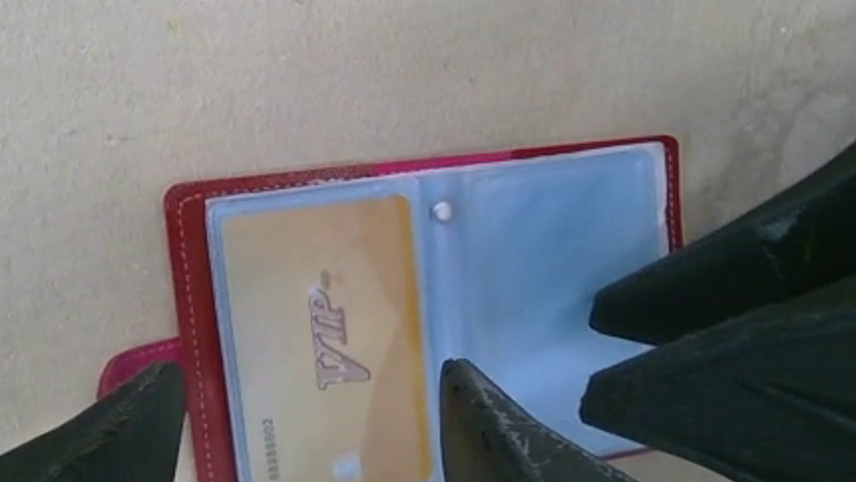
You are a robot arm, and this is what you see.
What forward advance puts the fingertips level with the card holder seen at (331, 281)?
Ignoring sideways offset, the card holder seen at (331, 281) is ahead of the fingertips along the approach axis by 5.6 centimetres.
